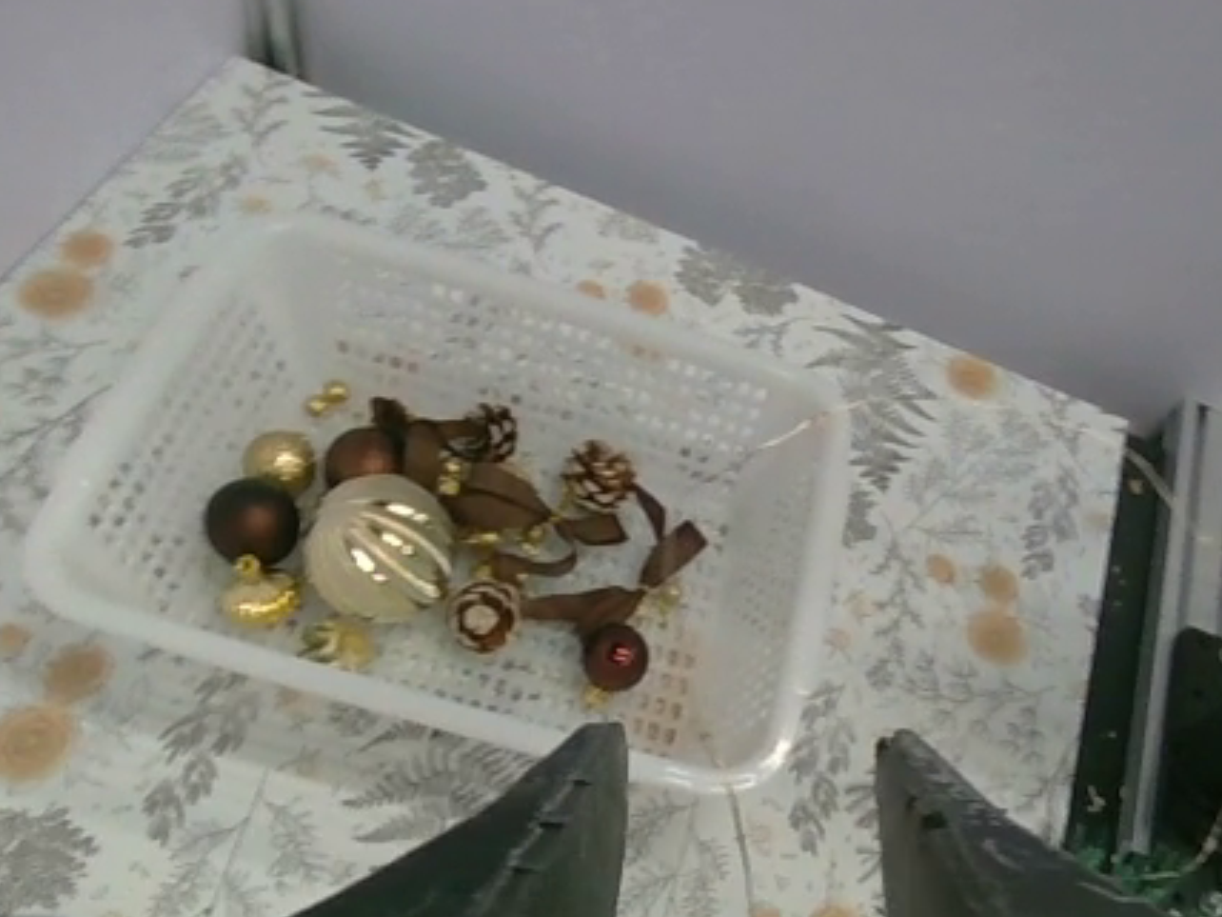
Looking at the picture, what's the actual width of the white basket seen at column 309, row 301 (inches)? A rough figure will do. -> 14 inches
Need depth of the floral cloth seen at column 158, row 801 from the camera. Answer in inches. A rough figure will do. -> It's roughly 21 inches from the lens.
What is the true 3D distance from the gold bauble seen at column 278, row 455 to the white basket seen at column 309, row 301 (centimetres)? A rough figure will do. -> Close to 9 centimetres.
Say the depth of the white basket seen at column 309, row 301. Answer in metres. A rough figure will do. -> It's roughly 0.62 metres from the lens.
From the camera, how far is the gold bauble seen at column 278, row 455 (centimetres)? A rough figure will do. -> The gold bauble seen at column 278, row 455 sits about 60 centimetres away.
